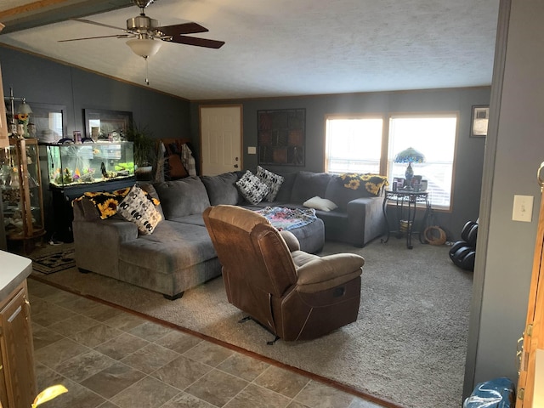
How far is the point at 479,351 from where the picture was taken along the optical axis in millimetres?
2121

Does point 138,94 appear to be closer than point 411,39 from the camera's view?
No

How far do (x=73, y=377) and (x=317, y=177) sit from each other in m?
4.53

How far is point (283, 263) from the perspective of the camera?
8.96 feet

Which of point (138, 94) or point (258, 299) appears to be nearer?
point (258, 299)

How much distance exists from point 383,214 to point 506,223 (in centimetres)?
402

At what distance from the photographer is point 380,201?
5859mm

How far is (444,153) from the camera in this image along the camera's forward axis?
5.88 m

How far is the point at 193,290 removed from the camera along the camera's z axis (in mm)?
4012

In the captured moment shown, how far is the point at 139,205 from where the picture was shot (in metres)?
4.33

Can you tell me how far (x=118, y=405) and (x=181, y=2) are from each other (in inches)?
123

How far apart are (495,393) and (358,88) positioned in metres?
4.98

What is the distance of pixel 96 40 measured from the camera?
4.91m

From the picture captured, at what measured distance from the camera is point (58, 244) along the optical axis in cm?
566

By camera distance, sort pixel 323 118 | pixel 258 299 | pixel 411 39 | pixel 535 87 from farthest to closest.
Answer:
pixel 323 118
pixel 411 39
pixel 258 299
pixel 535 87

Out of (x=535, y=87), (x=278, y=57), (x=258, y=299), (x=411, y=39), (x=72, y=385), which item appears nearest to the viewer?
(x=535, y=87)

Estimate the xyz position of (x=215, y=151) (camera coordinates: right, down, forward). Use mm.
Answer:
(-1103, -1020, 8055)

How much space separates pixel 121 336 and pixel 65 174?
336 cm

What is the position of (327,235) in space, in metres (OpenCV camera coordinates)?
(0.78, 0.43, 5.78)

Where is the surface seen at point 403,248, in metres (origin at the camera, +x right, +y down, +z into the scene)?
(1.75, 0.60, 5.51)

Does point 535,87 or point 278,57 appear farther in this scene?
point 278,57

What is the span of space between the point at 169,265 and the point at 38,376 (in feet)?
4.37

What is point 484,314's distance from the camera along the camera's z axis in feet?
6.84
